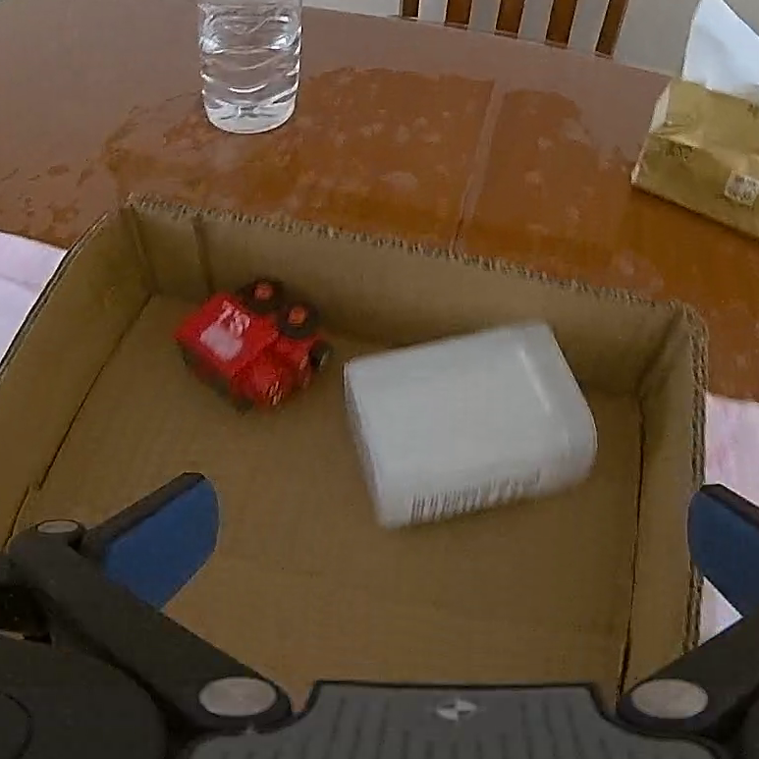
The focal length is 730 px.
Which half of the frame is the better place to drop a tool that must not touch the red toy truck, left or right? right
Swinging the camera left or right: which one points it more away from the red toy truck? right
